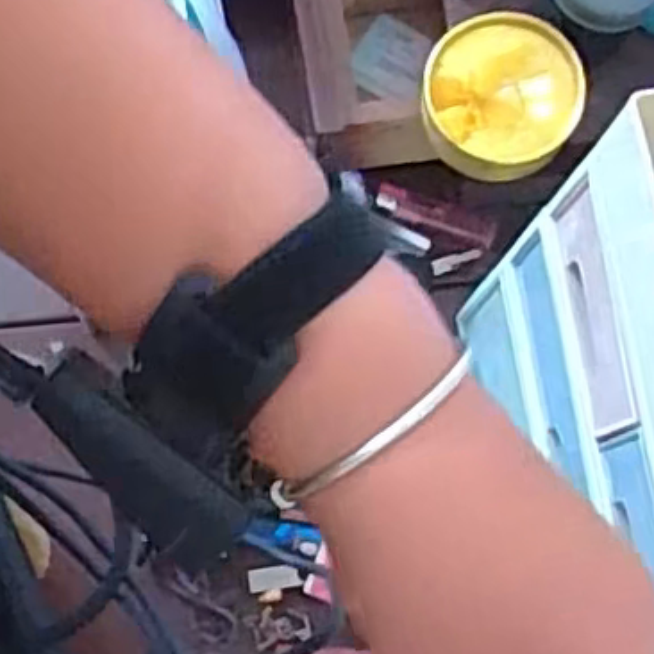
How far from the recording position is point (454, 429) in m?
0.279

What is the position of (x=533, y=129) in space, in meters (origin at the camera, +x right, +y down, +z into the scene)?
(0.108, -0.104, 0.579)

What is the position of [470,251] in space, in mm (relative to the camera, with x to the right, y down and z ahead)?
(89, -48, 690)

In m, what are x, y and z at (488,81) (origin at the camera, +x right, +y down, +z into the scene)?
(0.085, -0.130, 0.582)

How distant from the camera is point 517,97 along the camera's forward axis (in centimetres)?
58.1

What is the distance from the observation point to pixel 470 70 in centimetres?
58.3

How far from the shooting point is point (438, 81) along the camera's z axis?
0.582 m

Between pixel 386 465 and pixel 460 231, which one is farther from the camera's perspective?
pixel 460 231

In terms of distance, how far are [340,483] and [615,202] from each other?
0.645 ft

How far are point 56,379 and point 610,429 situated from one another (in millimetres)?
245

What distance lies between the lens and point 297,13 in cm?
66.9

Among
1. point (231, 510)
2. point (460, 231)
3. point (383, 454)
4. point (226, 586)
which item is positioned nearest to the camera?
point (383, 454)

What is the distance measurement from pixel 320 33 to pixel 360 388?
0.452 meters

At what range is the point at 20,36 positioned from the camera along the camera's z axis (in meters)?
0.274

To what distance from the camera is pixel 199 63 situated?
0.946ft

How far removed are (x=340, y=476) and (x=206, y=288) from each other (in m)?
0.058

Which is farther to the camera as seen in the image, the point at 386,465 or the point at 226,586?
the point at 226,586

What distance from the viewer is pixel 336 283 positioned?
275mm

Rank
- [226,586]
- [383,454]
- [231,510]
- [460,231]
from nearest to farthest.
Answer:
[383,454] < [231,510] < [226,586] < [460,231]

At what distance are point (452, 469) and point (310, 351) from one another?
4.7cm

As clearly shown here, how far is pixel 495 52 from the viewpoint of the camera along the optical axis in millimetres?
585

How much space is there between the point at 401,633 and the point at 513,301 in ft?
1.002
